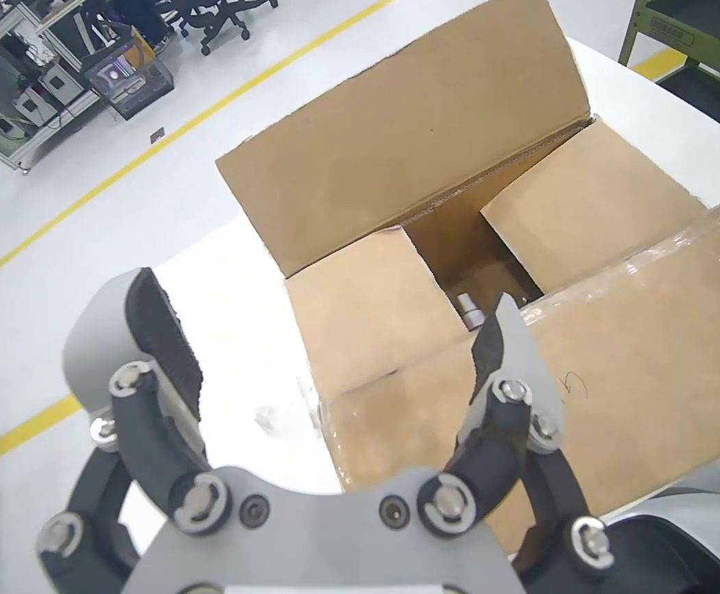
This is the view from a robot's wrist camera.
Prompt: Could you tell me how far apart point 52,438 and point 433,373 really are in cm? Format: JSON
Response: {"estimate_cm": 180}

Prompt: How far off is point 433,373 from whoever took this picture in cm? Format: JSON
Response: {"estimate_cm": 23}

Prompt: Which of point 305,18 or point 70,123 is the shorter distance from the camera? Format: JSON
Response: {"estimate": "point 305,18"}

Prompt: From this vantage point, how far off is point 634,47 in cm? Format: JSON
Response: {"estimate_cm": 126}

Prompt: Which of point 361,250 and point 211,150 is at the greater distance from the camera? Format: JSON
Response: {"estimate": "point 211,150"}

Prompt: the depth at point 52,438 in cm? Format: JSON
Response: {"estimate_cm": 126}

